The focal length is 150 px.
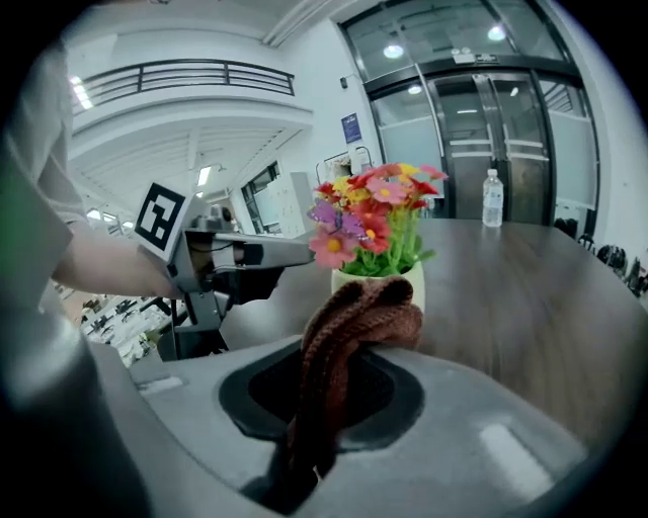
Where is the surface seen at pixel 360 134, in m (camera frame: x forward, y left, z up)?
(1.957, -0.548, 1.955)

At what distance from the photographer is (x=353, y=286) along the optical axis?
7.9 centimetres

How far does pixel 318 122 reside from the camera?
7.324ft

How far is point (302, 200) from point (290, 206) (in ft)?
1.073

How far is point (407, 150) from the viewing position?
6.309 feet

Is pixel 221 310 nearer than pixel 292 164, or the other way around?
pixel 221 310

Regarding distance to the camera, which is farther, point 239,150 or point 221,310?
point 239,150

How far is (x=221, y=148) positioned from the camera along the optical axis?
2473 mm

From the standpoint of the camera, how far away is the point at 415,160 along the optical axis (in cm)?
192.9

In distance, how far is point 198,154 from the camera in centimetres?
223.9

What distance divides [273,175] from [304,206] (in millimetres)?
2070

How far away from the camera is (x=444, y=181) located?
1760 millimetres

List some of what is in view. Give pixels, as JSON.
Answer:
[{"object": "cloth", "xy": [349, 324]}, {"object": "flower pot", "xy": [413, 283]}]

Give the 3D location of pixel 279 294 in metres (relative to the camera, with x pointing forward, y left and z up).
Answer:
(0.326, 0.101, -0.078)

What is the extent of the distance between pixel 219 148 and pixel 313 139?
2.031 metres

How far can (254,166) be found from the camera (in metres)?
3.967

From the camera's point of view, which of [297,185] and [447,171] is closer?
[447,171]

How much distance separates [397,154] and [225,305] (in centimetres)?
288.6
